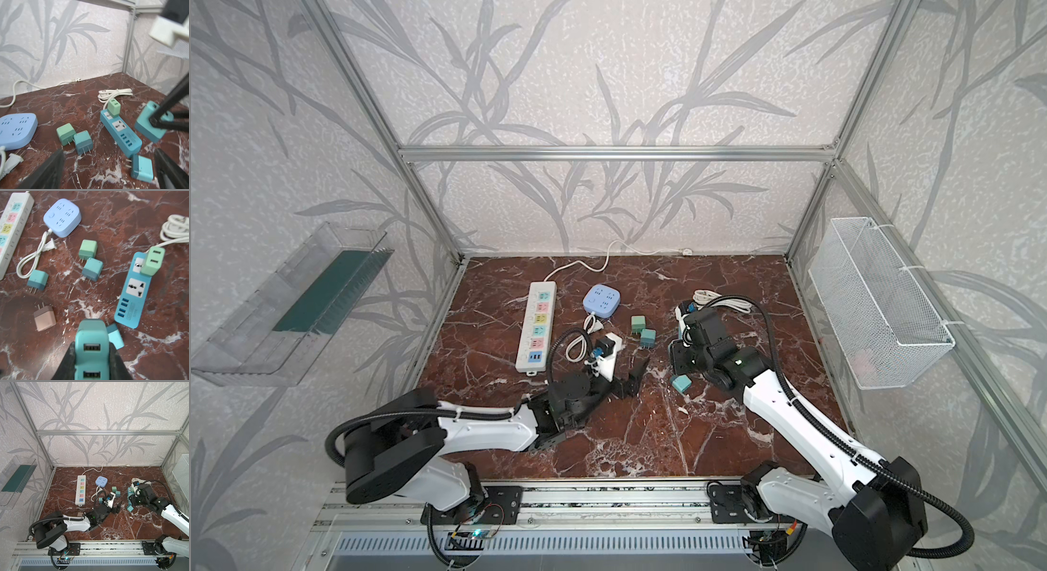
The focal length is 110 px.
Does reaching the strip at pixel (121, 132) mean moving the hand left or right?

Right

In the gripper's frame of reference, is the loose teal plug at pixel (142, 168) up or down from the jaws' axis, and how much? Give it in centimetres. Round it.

Down by 16 centimeters

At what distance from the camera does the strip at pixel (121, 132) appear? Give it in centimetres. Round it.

31 centimeters

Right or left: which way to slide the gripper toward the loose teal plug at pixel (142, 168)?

Right

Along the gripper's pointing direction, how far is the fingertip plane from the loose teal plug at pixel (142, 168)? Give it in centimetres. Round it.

8 centimeters

